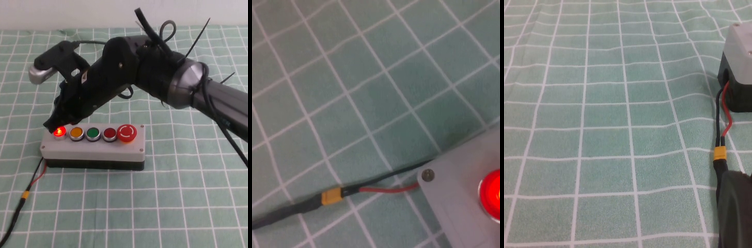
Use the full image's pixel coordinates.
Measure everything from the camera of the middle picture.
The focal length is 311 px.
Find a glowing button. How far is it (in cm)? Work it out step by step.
Position in the image: (498, 193)
Endpoints: (495, 170), (495, 220)
Apparent span = 220 - 170 = 50 px
True span ≈ 2.5 cm
Depth = focal length · true span / apparent span = 311 · 2.5 / 50 = 15.6 cm
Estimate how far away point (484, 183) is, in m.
0.167
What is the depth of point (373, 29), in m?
0.299
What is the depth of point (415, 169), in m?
0.247
